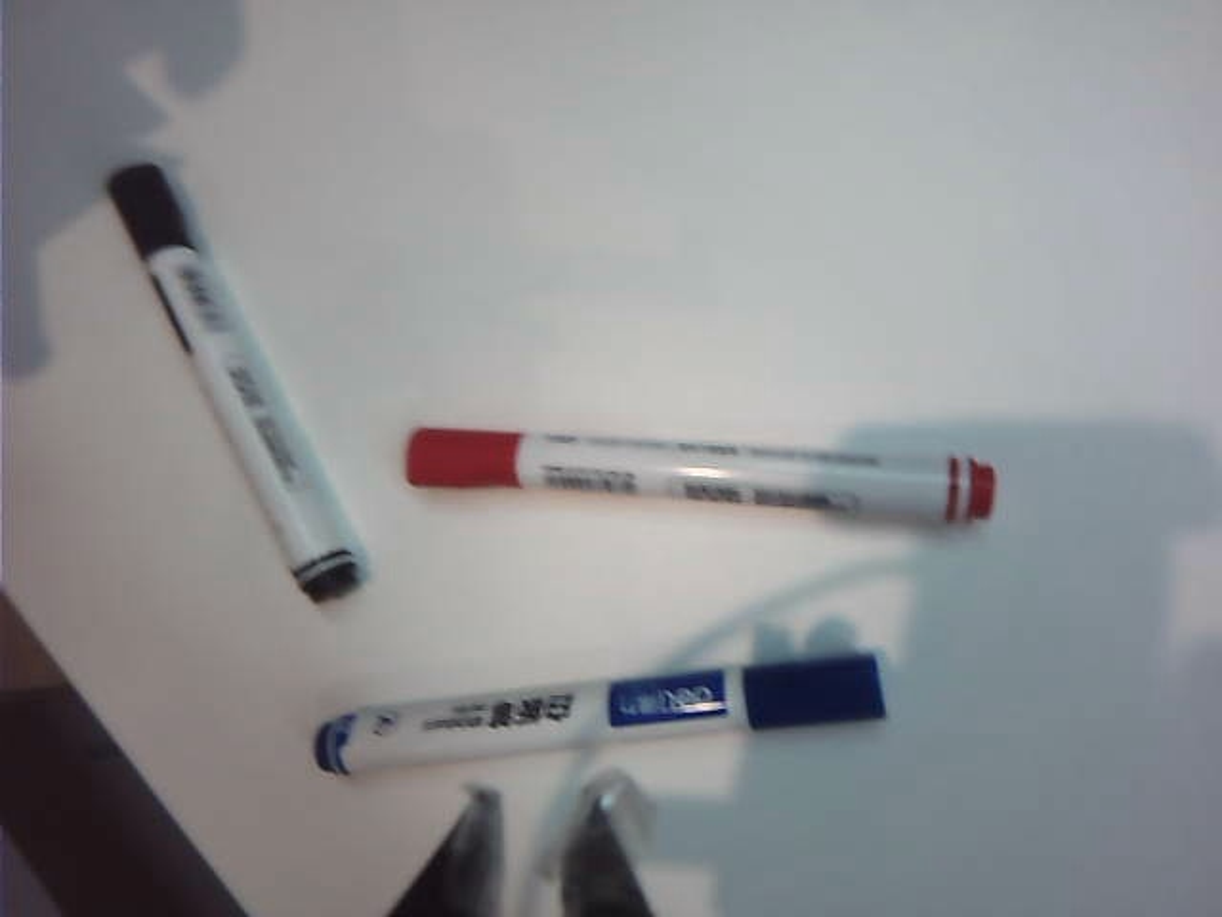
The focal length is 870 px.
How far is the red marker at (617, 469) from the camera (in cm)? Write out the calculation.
Real size ≈ 14.4 cm
Opposite edges: (406, 457), (994, 492)
Apparent size = √((994 - 406)² + (492 - 457)²) = 589 px
Depth = focal length · real size / apparent size = 870 · 14.4 / 589 = 21.3 cm
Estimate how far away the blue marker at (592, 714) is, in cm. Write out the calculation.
Real size ≈ 14.3 cm
Opposite edges: (316, 743), (878, 685)
Apparent size = √((878 - 316)² + (743 - 685)²) = 565 px
Depth = focal length · real size / apparent size = 870 · 14.3 / 565 = 22.0 cm
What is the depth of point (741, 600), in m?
0.218
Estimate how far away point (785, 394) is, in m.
0.220
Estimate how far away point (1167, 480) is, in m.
0.199
